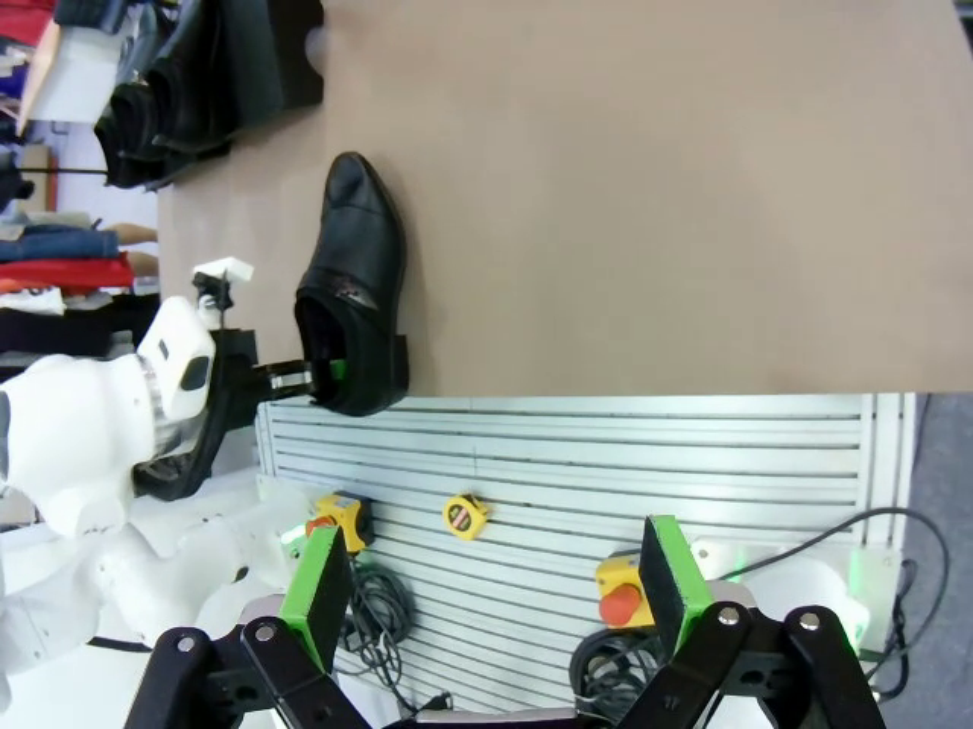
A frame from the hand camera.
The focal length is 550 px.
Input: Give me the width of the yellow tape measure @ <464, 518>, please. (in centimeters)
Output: 6.2 centimeters
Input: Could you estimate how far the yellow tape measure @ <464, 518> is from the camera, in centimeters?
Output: 73.6 centimeters
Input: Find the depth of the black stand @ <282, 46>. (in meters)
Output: 0.552 meters
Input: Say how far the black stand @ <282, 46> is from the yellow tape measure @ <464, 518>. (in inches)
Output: 25.8 inches
